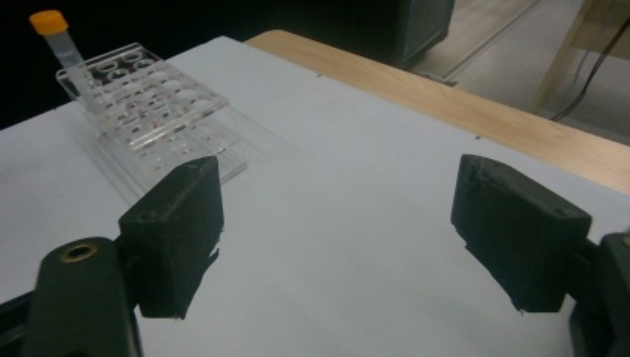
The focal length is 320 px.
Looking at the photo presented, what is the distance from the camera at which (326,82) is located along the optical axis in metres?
0.390

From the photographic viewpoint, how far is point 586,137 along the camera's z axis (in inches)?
13.01

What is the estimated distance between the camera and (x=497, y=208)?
8.1 cm

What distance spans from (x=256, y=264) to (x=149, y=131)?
0.119 metres

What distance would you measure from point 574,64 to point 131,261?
1729 mm

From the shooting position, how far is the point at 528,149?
0.322m

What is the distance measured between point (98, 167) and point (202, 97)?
13.8cm

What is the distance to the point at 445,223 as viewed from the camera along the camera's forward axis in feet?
0.794

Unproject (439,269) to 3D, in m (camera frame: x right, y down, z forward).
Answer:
(0.084, 0.062, 0.217)

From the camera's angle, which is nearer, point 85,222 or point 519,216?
point 519,216

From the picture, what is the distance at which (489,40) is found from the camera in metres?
1.993

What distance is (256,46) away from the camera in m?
0.513

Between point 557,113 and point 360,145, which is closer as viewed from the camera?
point 360,145

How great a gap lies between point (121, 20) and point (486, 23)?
2.262 m

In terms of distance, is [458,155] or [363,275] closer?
[363,275]

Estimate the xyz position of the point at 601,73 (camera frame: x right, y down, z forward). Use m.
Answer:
(1.483, -0.542, 1.663)

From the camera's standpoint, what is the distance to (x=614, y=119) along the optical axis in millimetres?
1402
